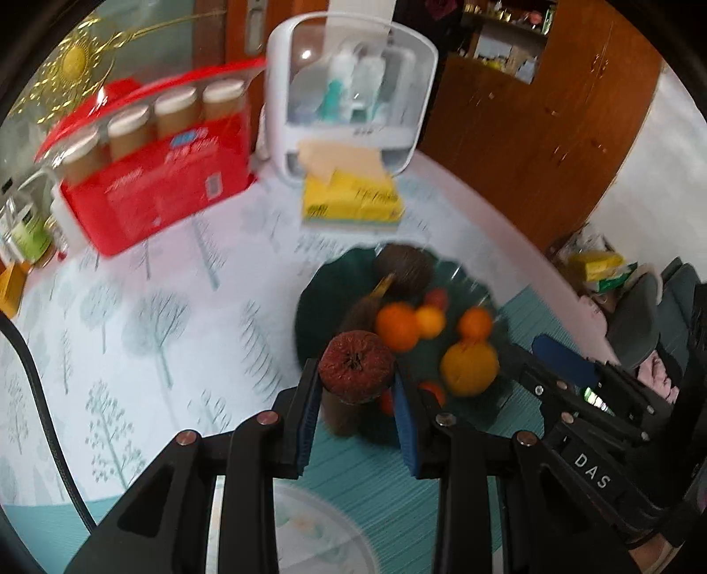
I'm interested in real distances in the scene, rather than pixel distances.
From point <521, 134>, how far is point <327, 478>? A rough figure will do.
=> approx. 1.86 meters
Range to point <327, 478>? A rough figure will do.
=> approx. 0.19 meters
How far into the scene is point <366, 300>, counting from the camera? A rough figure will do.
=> approx. 0.26 meters
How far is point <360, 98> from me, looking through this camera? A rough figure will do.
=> approx. 0.35 meters
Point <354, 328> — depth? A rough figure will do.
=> approx. 0.24 meters
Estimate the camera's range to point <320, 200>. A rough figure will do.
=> approx. 0.32 meters
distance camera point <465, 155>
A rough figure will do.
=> approx. 1.63 meters
